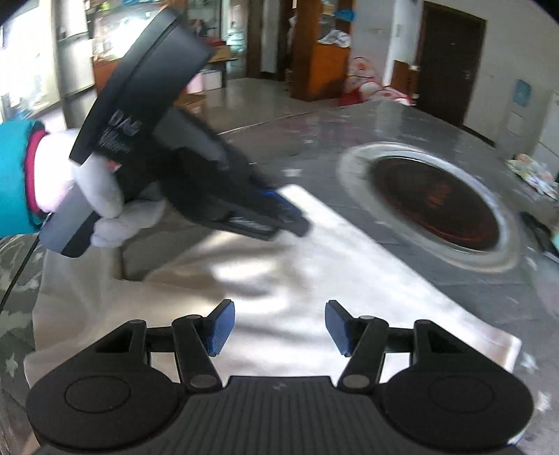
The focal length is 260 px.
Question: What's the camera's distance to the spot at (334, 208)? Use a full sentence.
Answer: From the viewpoint of this photo, the spot at (334, 208) is 28.4 cm away.

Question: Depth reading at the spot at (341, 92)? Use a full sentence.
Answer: The depth of the spot at (341, 92) is 325.8 cm.

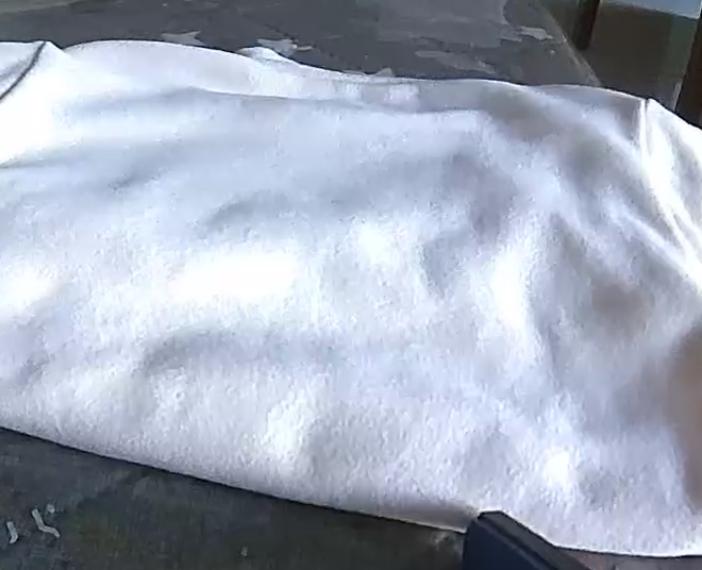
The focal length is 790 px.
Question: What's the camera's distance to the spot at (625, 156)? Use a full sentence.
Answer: From the viewpoint of this photo, the spot at (625, 156) is 23.3 cm away.

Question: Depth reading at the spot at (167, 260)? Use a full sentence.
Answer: The depth of the spot at (167, 260) is 18.5 cm.

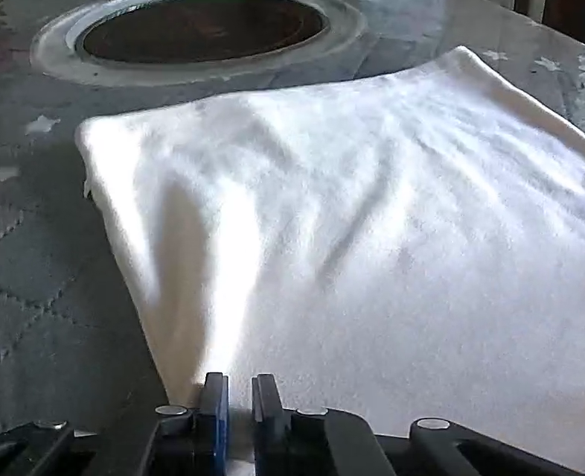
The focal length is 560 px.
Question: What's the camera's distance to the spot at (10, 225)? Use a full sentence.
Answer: From the viewpoint of this photo, the spot at (10, 225) is 25.1 cm away.

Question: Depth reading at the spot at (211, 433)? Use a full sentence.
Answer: The depth of the spot at (211, 433) is 10.1 cm.

